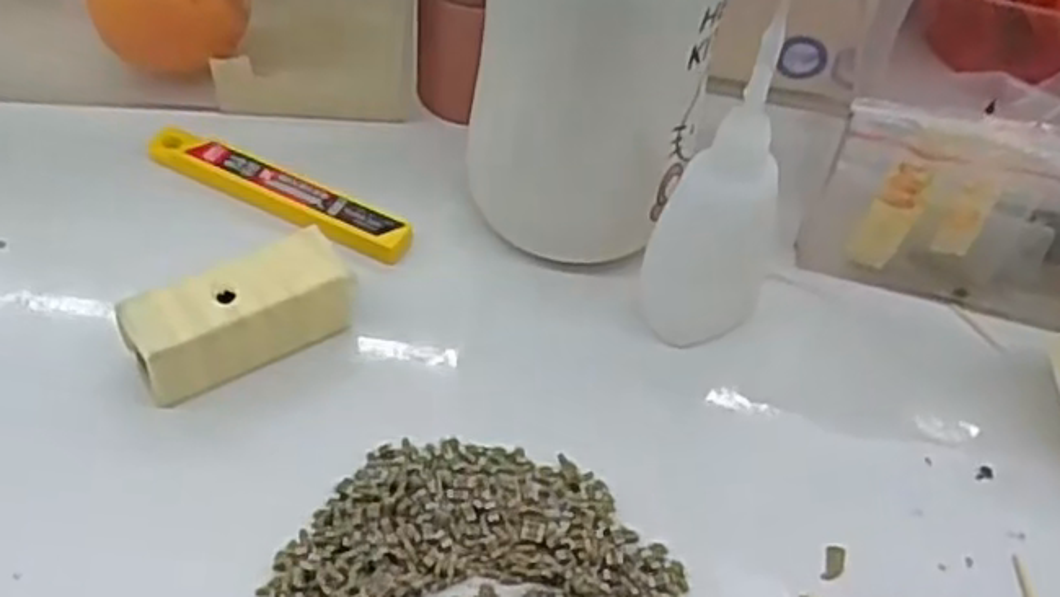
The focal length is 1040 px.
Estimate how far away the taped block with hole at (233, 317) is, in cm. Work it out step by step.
Edges: (135, 357), (350, 272)
Actual span ≈ 7.1 cm
Span in pixels = √((350 − 135)² + (357 − 272)²) = 231 px
Depth = focal length × actual span / span in pixels = 1040 × 7.1 / 231 = 32.0 cm
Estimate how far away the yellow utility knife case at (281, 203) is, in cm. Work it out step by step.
Edges: (153, 137), (408, 247)
Actual span ≈ 9.9 cm
Span in pixels = √((408 − 153)² + (247 − 137)²) = 278 px
Depth = focal length × actual span / span in pixels = 1040 × 9.9 / 278 = 37.0 cm
